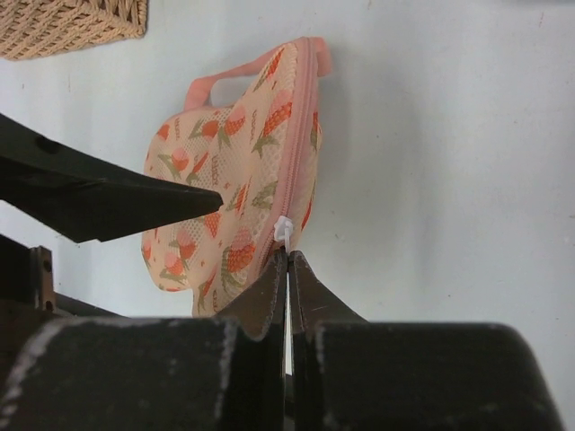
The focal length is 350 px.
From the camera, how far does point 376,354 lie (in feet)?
0.104

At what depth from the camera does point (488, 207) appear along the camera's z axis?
239mm

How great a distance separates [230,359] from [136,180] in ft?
0.441

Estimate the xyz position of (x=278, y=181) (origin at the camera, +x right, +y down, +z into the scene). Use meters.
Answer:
(-0.006, -0.015, 0.144)

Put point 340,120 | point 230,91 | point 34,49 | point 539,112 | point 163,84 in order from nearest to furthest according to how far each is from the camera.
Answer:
point 539,112 < point 340,120 < point 230,91 < point 163,84 < point 34,49

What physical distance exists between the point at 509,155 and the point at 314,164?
0.157m

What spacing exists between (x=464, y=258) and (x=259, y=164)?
0.566 feet

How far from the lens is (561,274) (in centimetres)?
21.9

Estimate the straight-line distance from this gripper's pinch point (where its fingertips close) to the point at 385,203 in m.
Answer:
0.149

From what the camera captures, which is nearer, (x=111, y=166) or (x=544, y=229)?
(x=111, y=166)

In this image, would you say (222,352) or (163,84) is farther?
(163,84)

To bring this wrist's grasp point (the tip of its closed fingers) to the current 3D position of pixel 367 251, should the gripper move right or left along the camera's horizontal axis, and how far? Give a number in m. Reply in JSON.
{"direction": "right", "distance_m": 0.063}

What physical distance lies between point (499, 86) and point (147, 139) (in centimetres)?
36.0

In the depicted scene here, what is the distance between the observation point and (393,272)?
27.4cm

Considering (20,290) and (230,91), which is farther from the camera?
(230,91)

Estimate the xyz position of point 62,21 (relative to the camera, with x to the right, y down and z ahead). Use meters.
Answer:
(-0.258, -0.221, 0.391)

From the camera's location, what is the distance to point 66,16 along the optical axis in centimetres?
37.7

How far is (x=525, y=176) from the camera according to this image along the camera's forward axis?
227 mm

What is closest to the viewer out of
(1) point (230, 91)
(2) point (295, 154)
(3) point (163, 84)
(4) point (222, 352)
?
(4) point (222, 352)

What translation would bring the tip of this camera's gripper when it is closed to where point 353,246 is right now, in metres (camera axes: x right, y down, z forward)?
(0.052, 0.007, 0.141)

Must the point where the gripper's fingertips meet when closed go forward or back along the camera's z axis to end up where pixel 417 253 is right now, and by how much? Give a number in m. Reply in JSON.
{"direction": "forward", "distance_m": 0.115}

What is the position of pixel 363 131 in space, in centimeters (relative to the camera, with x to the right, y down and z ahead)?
(5.8, -6.9, 28.2)

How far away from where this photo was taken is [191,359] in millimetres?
32

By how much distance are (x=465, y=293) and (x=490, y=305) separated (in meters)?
0.017

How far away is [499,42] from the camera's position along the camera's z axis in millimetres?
232

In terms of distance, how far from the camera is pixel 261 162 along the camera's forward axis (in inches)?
6.16

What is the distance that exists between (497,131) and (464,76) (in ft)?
0.149
